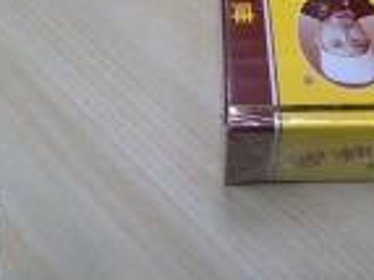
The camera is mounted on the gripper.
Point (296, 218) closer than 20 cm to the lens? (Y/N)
Y
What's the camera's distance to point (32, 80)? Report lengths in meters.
0.163
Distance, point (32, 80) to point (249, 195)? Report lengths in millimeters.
70
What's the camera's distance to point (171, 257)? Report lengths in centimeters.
12.9
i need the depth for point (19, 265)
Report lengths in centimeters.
13.0
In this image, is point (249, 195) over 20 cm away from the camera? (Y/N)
N
